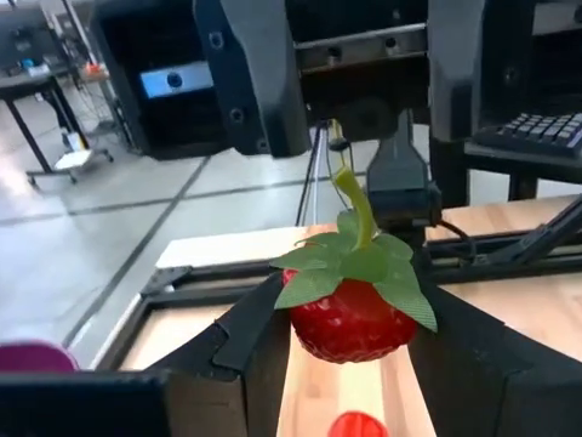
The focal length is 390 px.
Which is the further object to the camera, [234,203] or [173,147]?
[234,203]

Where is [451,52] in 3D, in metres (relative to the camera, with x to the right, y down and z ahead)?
(0.033, -0.034, 0.078)

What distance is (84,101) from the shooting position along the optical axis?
4.23m

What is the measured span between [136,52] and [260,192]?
2.68m

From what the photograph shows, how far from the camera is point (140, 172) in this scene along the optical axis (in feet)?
11.94

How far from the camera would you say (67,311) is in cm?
204.7

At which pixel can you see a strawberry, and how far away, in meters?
(349, 308), 0.091 meters

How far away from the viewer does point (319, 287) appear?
0.10m

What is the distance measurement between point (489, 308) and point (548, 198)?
0.27 metres

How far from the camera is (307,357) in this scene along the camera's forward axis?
1.445ft

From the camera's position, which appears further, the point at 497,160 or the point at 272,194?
the point at 272,194

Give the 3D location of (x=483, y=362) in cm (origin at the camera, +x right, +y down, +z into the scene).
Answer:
(3.2, 2.4, 6.2)

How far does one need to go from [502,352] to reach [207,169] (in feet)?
11.35

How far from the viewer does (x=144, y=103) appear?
0.15 m

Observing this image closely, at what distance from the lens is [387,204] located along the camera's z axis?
1.395ft

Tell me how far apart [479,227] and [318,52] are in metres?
0.52

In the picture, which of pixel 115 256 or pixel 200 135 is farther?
pixel 115 256

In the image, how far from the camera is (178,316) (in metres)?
0.55
